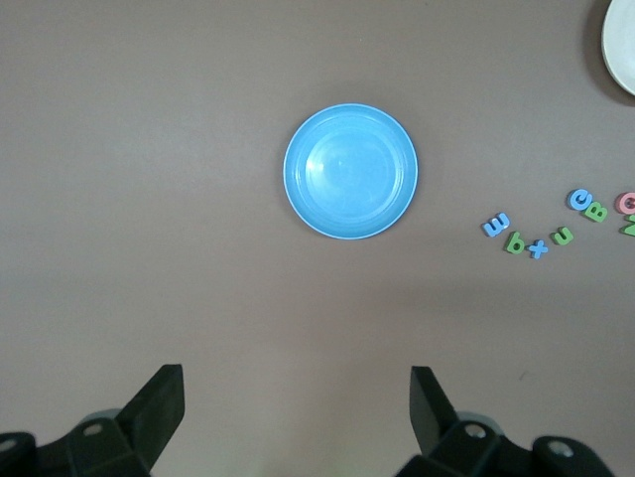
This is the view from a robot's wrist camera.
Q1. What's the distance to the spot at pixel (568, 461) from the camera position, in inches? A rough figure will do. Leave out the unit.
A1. 4

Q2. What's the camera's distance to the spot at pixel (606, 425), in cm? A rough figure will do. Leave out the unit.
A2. 64

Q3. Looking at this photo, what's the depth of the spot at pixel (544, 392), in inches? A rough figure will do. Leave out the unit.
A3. 25

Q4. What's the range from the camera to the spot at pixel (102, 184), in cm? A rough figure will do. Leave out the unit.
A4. 61

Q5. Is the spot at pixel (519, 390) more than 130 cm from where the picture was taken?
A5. No.

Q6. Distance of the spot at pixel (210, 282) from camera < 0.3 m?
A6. No.

